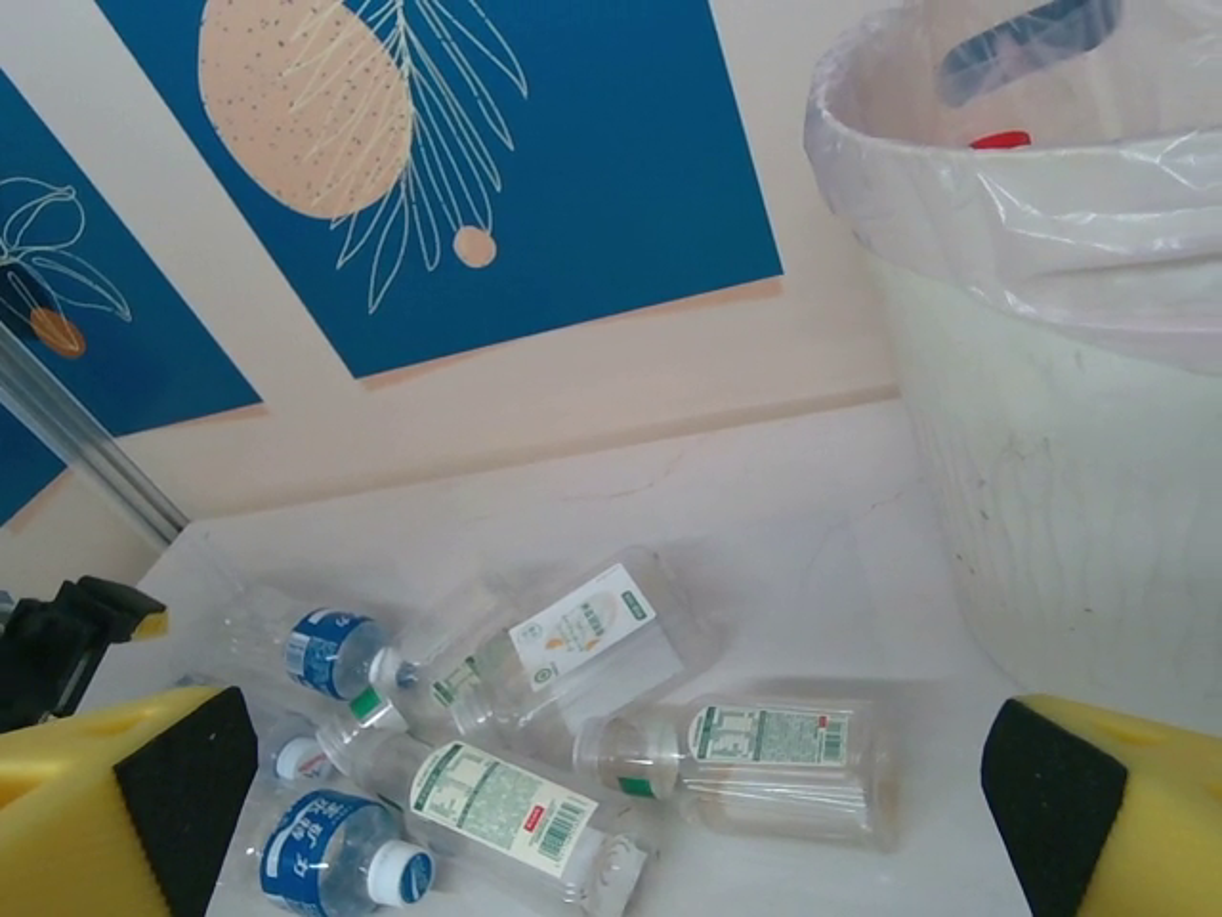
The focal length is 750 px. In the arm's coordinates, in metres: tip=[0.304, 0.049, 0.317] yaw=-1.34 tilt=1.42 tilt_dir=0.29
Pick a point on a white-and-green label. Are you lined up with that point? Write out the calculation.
White-and-green label: pixel (468, 791)
Where the gripper would land, going straight down: below the image
Error right in the image ≈ -0.174 m
Error up in the image ≈ 0.155 m
Image right, in the arm's axes = (cos(yaw), sin(yaw)) = (cos(-1.34), sin(-1.34)) = (0.229, -0.973)
Image up, in the arm's axes = (-sin(yaw), cos(yaw)) = (0.973, 0.229)
Move = error right × image right + error up × image up = -0.174 × (0.229, -0.973) + 0.155 × (0.973, 0.229) = (0.111, 0.205) m
New position = tip + move = (0.304, 0.049) + (0.111, 0.205) = (0.415, 0.254) m
Distance to move = √(0.111² + 0.205²) = 0.233 m
Lined up (within 0.02 m)? 0.233 ≥ 0.02, so no
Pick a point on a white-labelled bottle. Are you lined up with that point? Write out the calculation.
White-labelled bottle: pixel (749, 765)
Where the gripper would land, going straight down: below the image
Error right in the image ≈ -0.028 m
Error up in the image ≈ 0.143 m
Image right, in the arm's axes = (cos(yaw), sin(yaw)) = (cos(-1.34), sin(-1.34)) = (0.229, -0.973)
Image up, in the arm's axes = (-sin(yaw), cos(yaw)) = (0.973, 0.229)
Move = error right × image right + error up × image up = -0.028 × (0.229, -0.973) + 0.143 × (0.973, 0.229) = (0.133, 0.060) m
New position = tip + move = (0.304, 0.049) + (0.133, 0.060) = (0.437, 0.109) m
Distance to move = √(0.133² + 0.060²) = 0.146 m
Lined up (within 0.02 m)? 0.146 ≥ 0.02, so no
